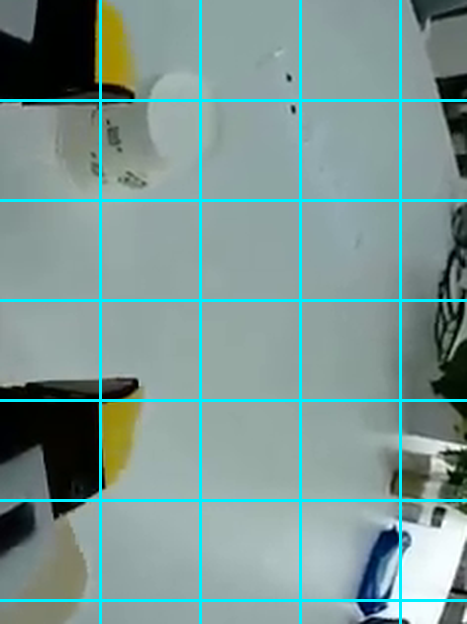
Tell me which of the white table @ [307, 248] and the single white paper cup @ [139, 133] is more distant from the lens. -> The white table.
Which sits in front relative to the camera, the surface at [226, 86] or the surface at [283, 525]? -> The surface at [226, 86].
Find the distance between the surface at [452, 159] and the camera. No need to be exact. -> 0.88 metres.
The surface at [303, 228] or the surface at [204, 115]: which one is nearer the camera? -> The surface at [204, 115].
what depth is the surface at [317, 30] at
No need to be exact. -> 0.41 metres.
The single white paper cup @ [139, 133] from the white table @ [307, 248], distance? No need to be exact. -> 0.27 metres.
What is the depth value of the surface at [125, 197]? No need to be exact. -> 0.26 metres.
